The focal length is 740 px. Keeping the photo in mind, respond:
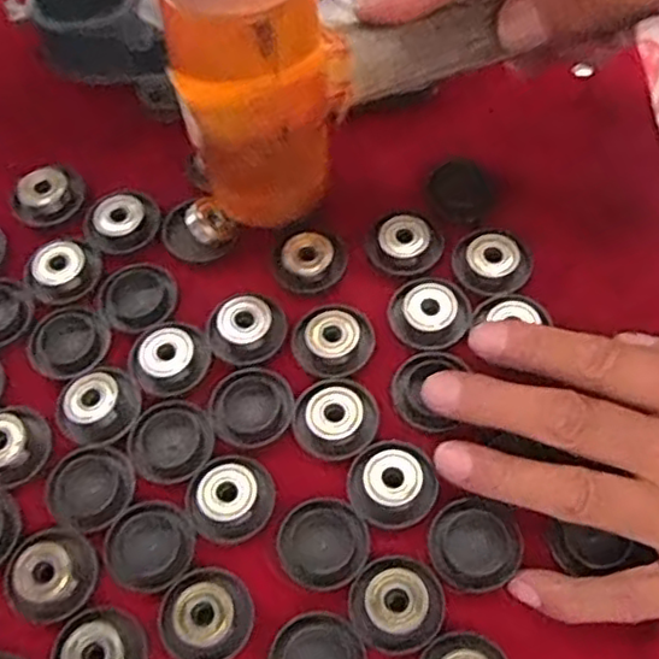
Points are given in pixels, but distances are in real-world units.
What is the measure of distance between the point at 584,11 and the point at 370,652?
9.36 inches

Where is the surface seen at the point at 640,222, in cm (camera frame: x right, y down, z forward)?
(13.6, -4.6, 32.7)

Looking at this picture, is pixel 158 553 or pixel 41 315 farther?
pixel 41 315

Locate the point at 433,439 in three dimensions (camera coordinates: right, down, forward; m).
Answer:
(0.040, 0.042, 0.283)

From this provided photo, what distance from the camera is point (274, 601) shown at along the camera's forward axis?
0.259m

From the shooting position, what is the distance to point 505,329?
28.9 cm

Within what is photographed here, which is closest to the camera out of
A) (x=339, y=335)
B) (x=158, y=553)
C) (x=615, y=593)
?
(x=615, y=593)

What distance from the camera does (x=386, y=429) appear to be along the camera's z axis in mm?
290

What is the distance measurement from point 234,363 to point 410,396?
2.89 inches

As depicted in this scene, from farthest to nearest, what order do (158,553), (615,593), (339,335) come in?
(339,335) → (158,553) → (615,593)

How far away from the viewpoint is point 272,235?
329mm

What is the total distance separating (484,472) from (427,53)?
0.159 meters

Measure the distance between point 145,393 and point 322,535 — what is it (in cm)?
9.3

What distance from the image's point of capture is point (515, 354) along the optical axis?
0.927ft

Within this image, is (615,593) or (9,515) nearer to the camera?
(615,593)

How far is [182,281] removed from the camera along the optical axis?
0.326 metres

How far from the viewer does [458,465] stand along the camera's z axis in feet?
0.879

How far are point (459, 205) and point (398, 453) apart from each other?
0.120 metres

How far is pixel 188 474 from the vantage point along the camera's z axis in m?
0.282

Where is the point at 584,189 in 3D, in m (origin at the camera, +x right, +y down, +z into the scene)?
(0.114, -0.062, 0.337)

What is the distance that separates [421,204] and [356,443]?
115 millimetres

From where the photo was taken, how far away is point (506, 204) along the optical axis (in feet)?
1.100

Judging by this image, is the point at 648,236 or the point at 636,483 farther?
the point at 648,236
